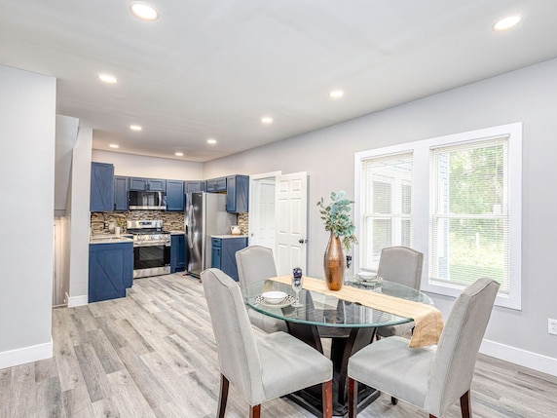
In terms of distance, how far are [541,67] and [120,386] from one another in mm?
4397

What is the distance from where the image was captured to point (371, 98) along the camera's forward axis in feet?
11.3

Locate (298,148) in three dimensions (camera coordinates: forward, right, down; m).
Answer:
(5.14, 0.34, -1.01)

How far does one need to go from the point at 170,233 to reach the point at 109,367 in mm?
4319

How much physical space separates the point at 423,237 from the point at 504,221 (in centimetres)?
78

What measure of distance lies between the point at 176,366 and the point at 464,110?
3.70 meters

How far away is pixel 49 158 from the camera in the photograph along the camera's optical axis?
3.02 meters

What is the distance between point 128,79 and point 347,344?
3.10m

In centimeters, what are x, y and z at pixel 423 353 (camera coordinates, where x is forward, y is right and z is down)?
(186, 89, 89)

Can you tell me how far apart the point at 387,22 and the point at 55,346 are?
4150 mm

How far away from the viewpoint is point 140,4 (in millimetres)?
1944

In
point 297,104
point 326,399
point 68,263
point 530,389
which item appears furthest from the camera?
point 68,263

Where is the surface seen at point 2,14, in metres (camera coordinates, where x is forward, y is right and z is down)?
(2.09, -1.82, -1.28)

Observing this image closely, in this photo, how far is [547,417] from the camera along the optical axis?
6.51 feet

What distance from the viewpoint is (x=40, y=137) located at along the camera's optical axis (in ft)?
9.74

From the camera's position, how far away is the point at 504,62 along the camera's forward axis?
2.59 m

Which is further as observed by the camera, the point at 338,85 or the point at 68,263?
the point at 68,263

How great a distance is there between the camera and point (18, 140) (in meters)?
2.88

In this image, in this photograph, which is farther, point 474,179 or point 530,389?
point 474,179

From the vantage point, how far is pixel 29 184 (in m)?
2.93

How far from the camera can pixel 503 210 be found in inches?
112

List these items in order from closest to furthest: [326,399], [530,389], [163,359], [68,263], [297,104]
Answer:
[326,399] → [530,389] → [163,359] → [297,104] → [68,263]
